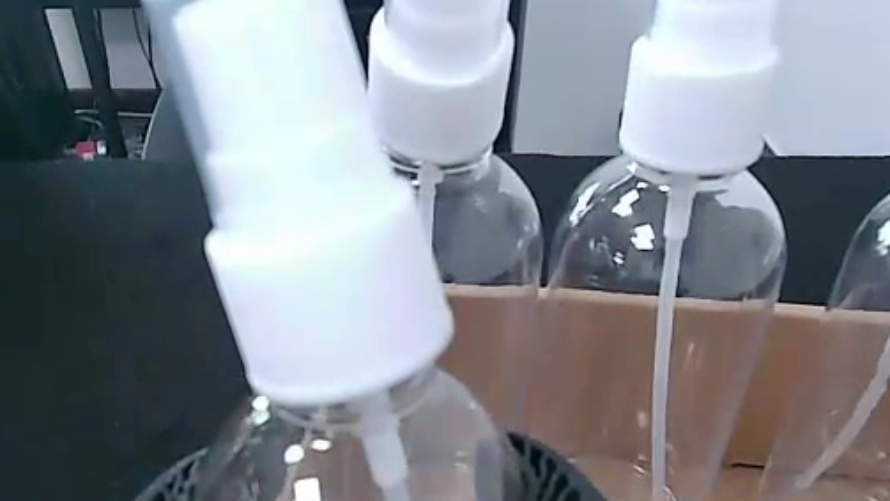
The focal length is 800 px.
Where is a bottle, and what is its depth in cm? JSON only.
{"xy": [671, 229], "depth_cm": 13.5}
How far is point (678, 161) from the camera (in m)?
0.13
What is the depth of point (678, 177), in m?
0.13
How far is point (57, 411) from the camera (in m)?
0.22
